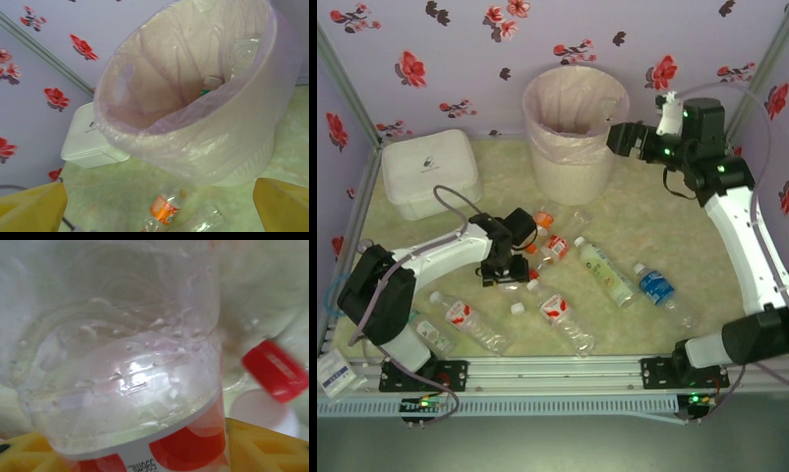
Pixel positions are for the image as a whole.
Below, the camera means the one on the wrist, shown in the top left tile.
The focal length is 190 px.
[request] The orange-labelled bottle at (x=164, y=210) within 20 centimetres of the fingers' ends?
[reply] no
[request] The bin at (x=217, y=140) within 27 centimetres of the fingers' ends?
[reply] yes
